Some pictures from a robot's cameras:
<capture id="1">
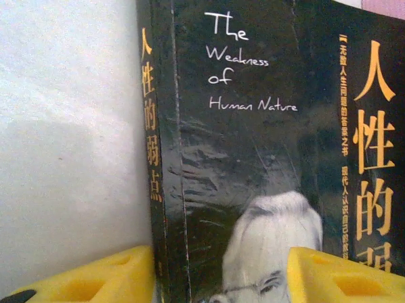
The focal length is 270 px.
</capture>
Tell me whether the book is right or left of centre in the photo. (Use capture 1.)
right

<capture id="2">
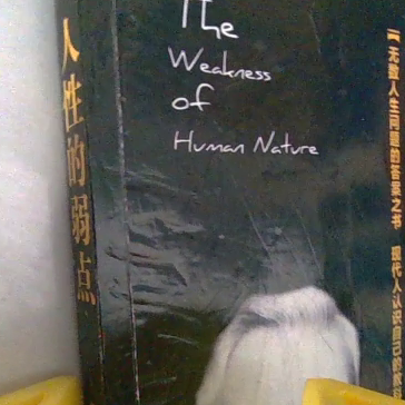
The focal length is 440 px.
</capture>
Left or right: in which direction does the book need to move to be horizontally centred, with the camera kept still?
left

